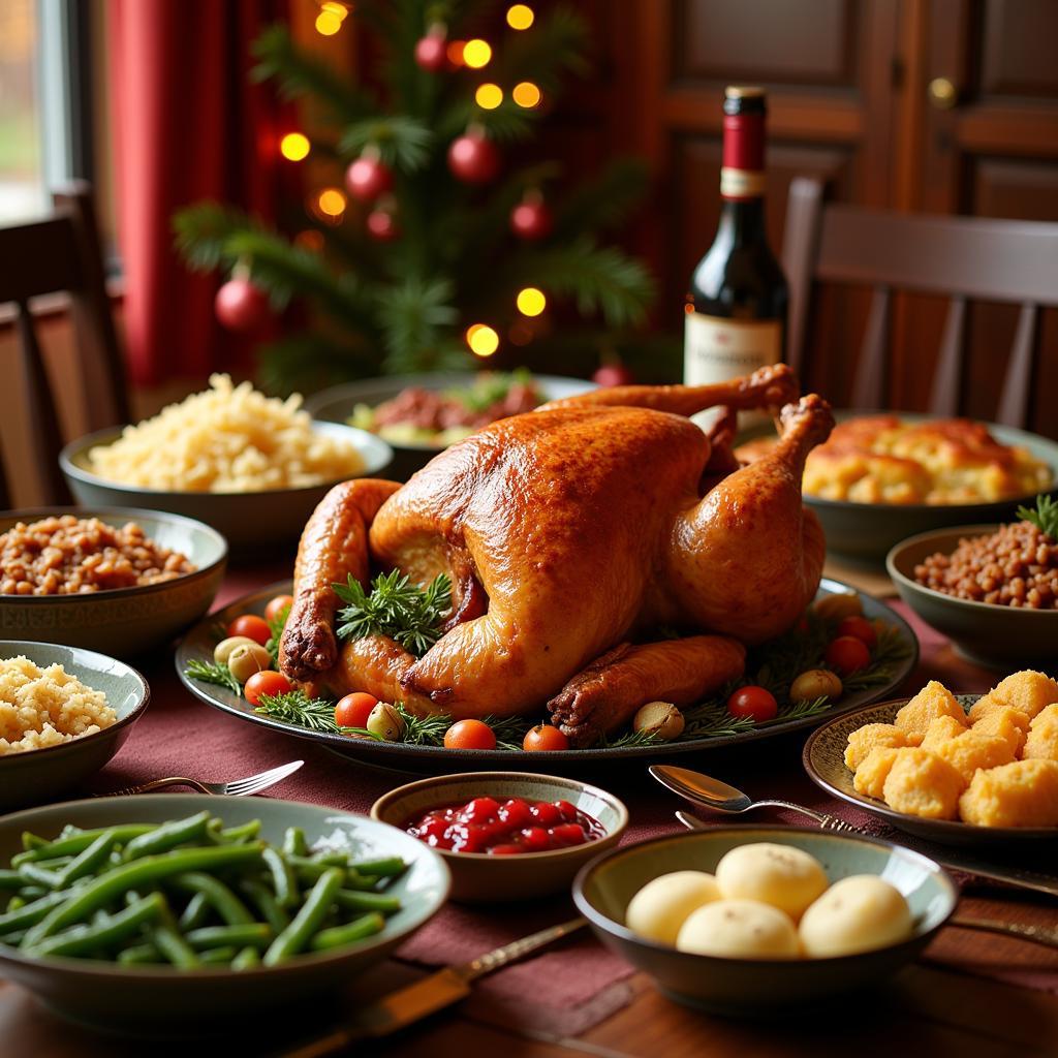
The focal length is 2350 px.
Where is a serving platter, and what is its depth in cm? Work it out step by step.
Pixel: (520, 758)
Endpoints: (181, 679), (884, 695)
Span in the image = √((884 − 181)² + (695 − 679)²) = 703 px
Actual span ≈ 39.0 cm
Depth = focal length × actual span / span in the image = 2350 × 39.0 / 703 = 130.4 cm
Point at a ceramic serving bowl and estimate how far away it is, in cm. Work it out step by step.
Pixel: (748, 972)
Endpoints: (589, 919), (952, 912)
Span in the image = √((952 − 589)² + (919 − 912)²) = 363 px
Actual span ≈ 16.5 cm
Depth = focal length × actual span / span in the image = 2350 × 16.5 / 363 = 106.8 cm
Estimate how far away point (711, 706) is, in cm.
134.9
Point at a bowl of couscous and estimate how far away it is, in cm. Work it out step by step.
Pixel: (224, 464)
Endpoints: (59, 464), (390, 460)
Span in the image = √((390 − 59)² + (464 − 460)²) = 331 px
Actual span ≈ 24.1 cm
Depth = focal length × actual span / span in the image = 2350 × 24.1 / 331 = 171.1 cm
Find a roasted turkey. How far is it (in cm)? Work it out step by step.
Pixel: (577, 556)
Endpoints: (284, 635), (797, 496)
Span in the image = √((797 − 284)² + (635 − 496)²) = 531 px
Actual span ≈ 31.0 cm
Depth = focal length × actual span / span in the image = 2350 × 31.0 / 531 = 137.2 cm
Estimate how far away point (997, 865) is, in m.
1.19
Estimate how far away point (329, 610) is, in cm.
137.7
